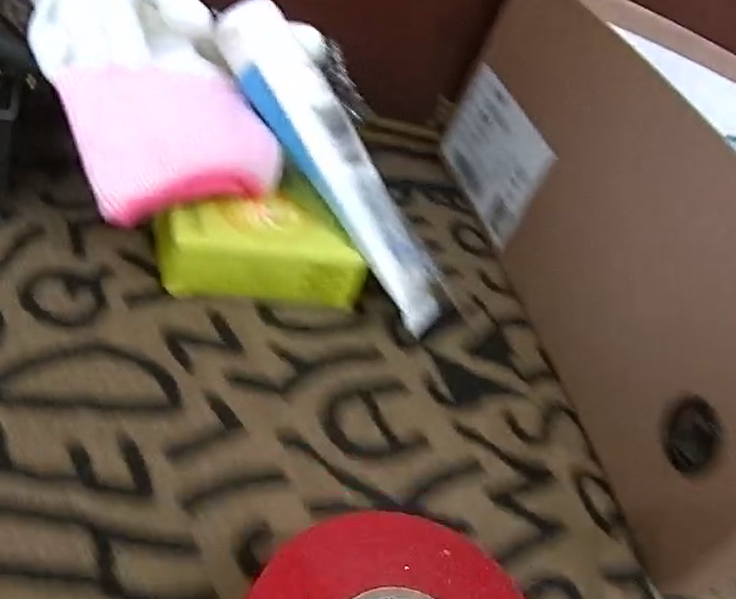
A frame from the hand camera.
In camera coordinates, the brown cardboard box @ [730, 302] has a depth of 23cm.
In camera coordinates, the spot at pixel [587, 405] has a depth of 28cm.
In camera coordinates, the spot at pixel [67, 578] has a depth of 16cm.
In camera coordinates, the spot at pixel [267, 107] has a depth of 27cm.
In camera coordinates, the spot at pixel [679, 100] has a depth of 25cm.
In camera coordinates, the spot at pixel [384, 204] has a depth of 28cm.
